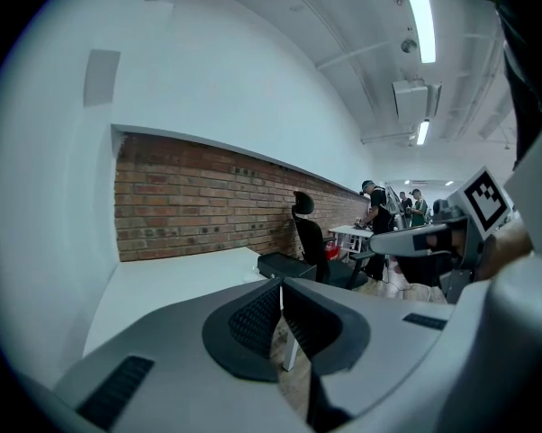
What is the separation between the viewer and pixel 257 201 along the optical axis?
105.6cm

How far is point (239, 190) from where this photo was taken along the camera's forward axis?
951 millimetres

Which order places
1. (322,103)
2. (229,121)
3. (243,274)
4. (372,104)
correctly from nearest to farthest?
(243,274) < (229,121) < (322,103) < (372,104)

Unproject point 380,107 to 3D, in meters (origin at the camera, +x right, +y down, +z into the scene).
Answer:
(2.265, -2.288, 1.852)

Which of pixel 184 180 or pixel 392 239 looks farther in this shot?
pixel 184 180

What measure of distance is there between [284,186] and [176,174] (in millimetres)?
867

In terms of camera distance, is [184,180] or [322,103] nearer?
[184,180]

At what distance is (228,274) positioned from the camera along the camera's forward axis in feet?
1.99

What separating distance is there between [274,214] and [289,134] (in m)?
0.70

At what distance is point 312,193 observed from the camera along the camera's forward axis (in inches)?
61.53

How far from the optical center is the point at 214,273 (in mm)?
597

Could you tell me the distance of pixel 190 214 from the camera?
74.7cm

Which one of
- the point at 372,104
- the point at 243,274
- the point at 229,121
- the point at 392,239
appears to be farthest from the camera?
the point at 372,104

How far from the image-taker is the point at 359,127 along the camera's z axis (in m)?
2.61

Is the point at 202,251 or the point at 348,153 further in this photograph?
the point at 348,153

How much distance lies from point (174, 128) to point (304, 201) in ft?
3.00

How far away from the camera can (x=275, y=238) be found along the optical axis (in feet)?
4.01

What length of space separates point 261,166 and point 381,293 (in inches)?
82.79

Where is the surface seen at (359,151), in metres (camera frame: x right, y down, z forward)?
(2.005, -1.476, 2.549)

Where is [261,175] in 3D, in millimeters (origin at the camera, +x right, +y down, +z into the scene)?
(-77, -325, 1059)

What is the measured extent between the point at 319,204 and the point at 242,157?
115.1 centimetres

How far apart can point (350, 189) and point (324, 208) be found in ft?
2.75

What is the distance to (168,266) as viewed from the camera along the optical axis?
0.59 m
